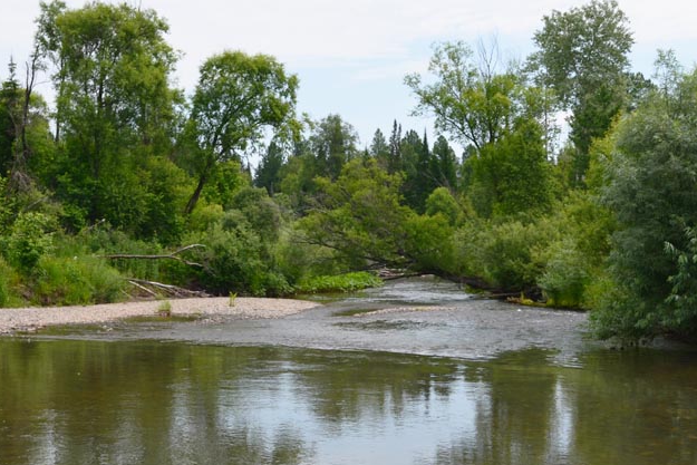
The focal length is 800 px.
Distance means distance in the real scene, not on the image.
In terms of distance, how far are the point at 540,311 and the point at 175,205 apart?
2371 centimetres

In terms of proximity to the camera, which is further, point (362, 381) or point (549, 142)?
point (549, 142)

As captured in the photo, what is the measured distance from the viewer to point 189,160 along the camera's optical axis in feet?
160

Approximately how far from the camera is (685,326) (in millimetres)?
16741

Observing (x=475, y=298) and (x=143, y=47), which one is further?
(x=143, y=47)

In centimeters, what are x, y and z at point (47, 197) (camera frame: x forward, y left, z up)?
(3734, 1416, 163)

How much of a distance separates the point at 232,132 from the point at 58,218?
41.5ft

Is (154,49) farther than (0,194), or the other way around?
(154,49)

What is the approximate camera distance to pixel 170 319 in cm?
2519

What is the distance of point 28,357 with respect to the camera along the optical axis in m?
15.9

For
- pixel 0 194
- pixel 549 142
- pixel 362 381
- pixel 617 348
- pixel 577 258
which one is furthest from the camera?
pixel 549 142

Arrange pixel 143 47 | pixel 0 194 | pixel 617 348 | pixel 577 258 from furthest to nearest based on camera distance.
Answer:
pixel 143 47 > pixel 0 194 > pixel 577 258 > pixel 617 348

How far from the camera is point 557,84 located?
194 ft

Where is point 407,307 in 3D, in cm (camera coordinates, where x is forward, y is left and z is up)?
(3169, -235, -297)

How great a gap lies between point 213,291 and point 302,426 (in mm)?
29394

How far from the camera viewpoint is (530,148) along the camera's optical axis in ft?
151

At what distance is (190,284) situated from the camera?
38718mm

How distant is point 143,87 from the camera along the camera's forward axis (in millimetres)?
42635

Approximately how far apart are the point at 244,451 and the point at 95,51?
128 ft

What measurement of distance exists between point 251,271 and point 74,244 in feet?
28.6

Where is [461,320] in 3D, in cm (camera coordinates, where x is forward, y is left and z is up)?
(2546, -359, -281)

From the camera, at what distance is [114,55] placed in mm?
44050

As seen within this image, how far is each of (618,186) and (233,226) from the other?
27334 millimetres
